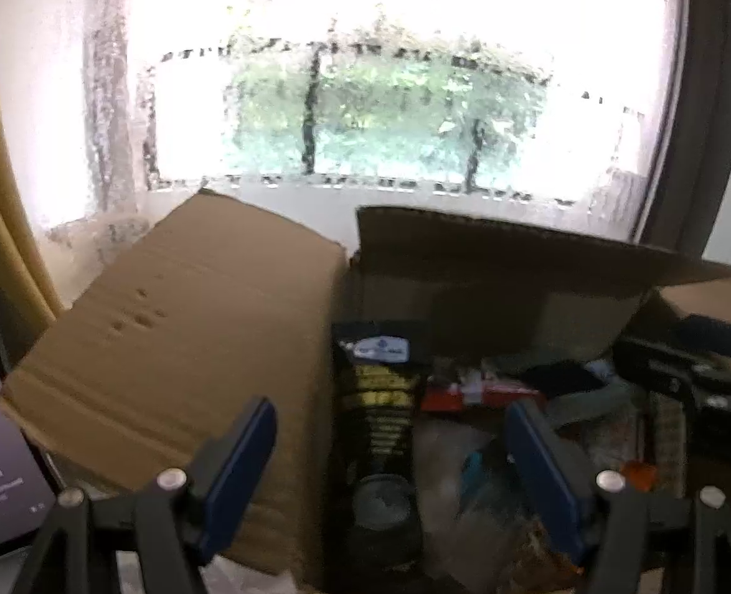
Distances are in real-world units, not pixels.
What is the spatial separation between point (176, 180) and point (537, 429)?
0.305 m

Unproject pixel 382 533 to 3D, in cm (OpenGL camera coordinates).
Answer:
(0.6, -9.9, -13.8)

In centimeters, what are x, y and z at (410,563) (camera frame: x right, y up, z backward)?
(1.8, -11.5, -13.5)

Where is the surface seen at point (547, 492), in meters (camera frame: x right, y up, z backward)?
(0.043, -0.047, -0.076)

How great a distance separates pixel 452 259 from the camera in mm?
238

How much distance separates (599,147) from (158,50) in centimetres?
37.5

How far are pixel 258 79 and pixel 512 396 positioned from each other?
0.271m

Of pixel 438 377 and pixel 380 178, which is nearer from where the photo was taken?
pixel 438 377

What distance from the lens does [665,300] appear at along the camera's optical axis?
257mm

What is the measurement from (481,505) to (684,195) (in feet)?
1.088

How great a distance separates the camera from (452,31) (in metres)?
0.220

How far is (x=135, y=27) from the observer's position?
0.202 m

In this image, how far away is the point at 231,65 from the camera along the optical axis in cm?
23.1

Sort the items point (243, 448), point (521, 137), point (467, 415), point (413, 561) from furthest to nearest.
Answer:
point (521, 137), point (467, 415), point (413, 561), point (243, 448)

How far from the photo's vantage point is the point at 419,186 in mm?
288

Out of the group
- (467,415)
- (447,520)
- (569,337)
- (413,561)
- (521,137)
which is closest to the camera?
(413,561)

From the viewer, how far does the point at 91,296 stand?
13.1 cm

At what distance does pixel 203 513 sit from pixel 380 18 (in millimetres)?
286

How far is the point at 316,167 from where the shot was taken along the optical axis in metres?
0.278

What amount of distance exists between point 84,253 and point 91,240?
0.014 meters

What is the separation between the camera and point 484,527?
0.166 m

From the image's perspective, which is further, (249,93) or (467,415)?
(249,93)

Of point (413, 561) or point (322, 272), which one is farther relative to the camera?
point (322, 272)
